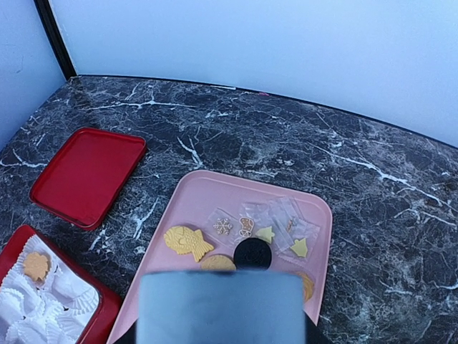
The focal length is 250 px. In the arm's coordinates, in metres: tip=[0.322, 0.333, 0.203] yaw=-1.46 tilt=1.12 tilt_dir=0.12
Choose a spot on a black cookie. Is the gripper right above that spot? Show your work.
Black cookie: pixel (252, 254)
Spot straight below the gripper: (227, 323)
Gap right in the image ~ 0.030 m
Gap up in the image ~ 0.080 m
Image right, in the arm's axes = (cos(yaw), sin(yaw)) = (cos(-1.46), sin(-1.46)) = (0.111, -0.994)
Image up, in the arm's axes = (-sin(yaw), cos(yaw)) = (0.994, 0.111)
Move = gap right * image right + gap up * image up = 0.030 * (0.111, -0.994) + 0.080 * (0.994, 0.111) = (0.083, -0.021) m
Goal = tip + move = (0.322, 0.333) + (0.083, -0.021) = (0.405, 0.312) m
Length of the move = sqrt(0.083**2 + (-0.021)**2) = 0.086 m
Lined up (within 0.02 m)? 0.086 >= 0.02, so no
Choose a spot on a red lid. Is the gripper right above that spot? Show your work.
Red lid: pixel (80, 184)
Spot straight below the gripper: (227, 323)
Gap right in the image ~ -0.245 m
Gap up in the image ~ 0.193 m
Image right, in the arm's axes = (cos(yaw), sin(yaw)) = (cos(-1.46), sin(-1.46)) = (0.111, -0.994)
Image up, in the arm's axes = (-sin(yaw), cos(yaw)) = (0.994, 0.111)
Move = gap right * image right + gap up * image up = -0.245 * (0.111, -0.994) + 0.193 * (0.994, 0.111) = (0.165, 0.265) m
Goal = tip + move = (0.322, 0.333) + (0.165, 0.265) = (0.487, 0.598) m
Length of the move = sqrt(0.165**2 + 0.265**2) = 0.312 m
Lined up (within 0.02 m)? 0.312 >= 0.02, so no
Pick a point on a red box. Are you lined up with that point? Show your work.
Red box: pixel (96, 332)
Spot straight below the gripper: (227, 323)
Gap right in the image ~ -0.142 m
Gap up in the image ~ -0.028 m
Image right, in the arm's axes = (cos(yaw), sin(yaw)) = (cos(-1.46), sin(-1.46)) = (0.111, -0.994)
Image up, in the arm's axes = (-sin(yaw), cos(yaw)) = (0.994, 0.111)
Move = gap right * image right + gap up * image up = -0.142 * (0.111, -0.994) + (-0.028) * (0.994, 0.111) = (-0.044, 0.138) m
Goal = tip + move = (0.322, 0.333) + (-0.044, 0.138) = (0.278, 0.471) m
Length of the move = sqrt((-0.044)**2 + 0.138**2) = 0.145 m
Lined up (within 0.02 m)? 0.145 >= 0.02, so no
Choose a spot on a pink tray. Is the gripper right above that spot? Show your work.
Pink tray: pixel (202, 191)
Spot straight below the gripper: (227, 323)
Gap right in the image ~ -0.034 m
Gap up in the image ~ 0.177 m
Image right, in the arm's axes = (cos(yaw), sin(yaw)) = (cos(-1.46), sin(-1.46)) = (0.111, -0.994)
Image up, in the arm's axes = (-sin(yaw), cos(yaw)) = (0.994, 0.111)
Move = gap right * image right + gap up * image up = -0.034 * (0.111, -0.994) + 0.177 * (0.994, 0.111) = (0.172, 0.053) m
Goal = tip + move = (0.322, 0.333) + (0.172, 0.053) = (0.494, 0.386) m
Length of the move = sqrt(0.172**2 + 0.053**2) = 0.180 m
Lined up (within 0.02 m)? 0.180 >= 0.02, so no
